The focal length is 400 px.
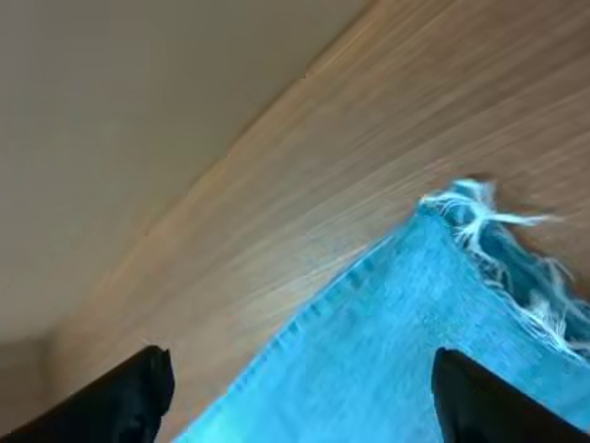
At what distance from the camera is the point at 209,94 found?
27.6cm

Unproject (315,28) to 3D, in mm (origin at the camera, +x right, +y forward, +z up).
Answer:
(13, 249, 121)

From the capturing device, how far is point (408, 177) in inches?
9.52

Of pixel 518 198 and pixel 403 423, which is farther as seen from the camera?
pixel 403 423

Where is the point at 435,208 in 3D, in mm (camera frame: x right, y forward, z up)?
(82, 229, 7)

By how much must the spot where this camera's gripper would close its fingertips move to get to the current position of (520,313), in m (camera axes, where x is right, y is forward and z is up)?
(0.111, 0.101, -0.011)

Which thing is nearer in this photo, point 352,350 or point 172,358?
point 352,350

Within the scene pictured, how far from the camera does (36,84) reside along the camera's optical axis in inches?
8.56

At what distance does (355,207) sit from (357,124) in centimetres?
5.6

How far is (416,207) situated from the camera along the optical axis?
0.782 feet

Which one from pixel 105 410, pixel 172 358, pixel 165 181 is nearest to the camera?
pixel 105 410

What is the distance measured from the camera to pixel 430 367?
23.2 cm

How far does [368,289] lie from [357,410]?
8.4 cm

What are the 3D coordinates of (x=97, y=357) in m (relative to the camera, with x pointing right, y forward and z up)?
(-0.302, 0.614, -0.208)

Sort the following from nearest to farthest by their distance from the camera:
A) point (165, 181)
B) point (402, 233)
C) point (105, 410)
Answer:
point (105, 410) < point (402, 233) < point (165, 181)

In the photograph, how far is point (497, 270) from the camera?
205 millimetres

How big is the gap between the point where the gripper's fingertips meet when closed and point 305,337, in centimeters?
21.5

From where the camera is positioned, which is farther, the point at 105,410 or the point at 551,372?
the point at 551,372

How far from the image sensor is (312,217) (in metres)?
0.30

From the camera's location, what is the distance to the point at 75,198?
1.148ft

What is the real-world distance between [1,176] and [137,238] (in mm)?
209

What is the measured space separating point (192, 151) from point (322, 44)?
0.470ft

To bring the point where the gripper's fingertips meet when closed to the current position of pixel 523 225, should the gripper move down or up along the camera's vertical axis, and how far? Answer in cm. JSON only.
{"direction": "up", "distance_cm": 3.2}

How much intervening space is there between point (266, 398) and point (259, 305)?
0.08 meters

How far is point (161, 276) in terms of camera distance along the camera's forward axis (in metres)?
0.46

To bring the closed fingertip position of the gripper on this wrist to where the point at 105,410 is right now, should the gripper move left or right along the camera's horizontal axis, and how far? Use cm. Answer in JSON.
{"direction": "left", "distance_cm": 3.3}

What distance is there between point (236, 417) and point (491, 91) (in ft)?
1.09
